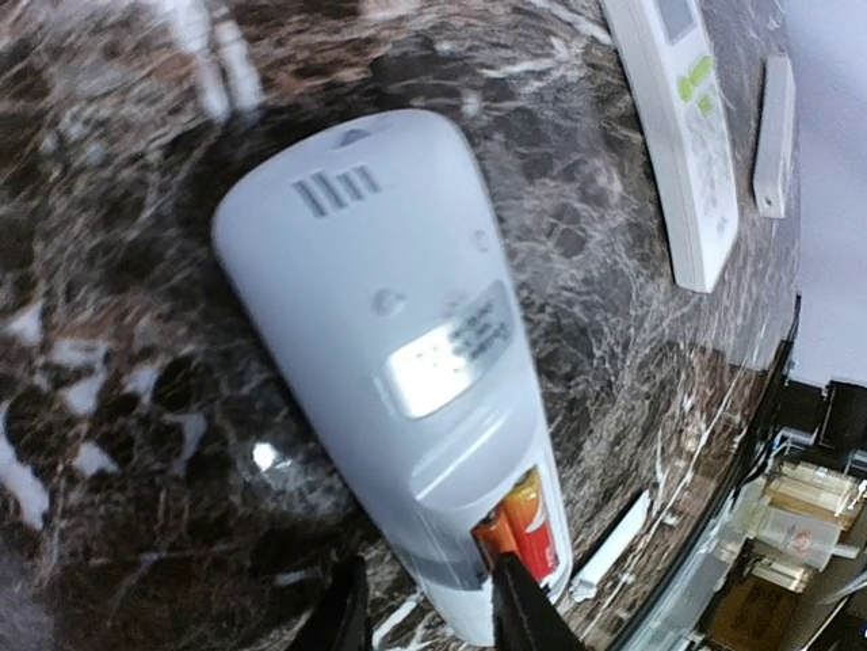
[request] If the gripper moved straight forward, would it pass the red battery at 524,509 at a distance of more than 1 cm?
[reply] yep
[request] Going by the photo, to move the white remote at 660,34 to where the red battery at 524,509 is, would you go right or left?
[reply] left
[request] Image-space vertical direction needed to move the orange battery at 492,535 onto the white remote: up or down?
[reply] up
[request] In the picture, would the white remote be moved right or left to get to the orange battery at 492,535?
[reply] left
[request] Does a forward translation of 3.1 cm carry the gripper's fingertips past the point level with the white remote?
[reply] nope
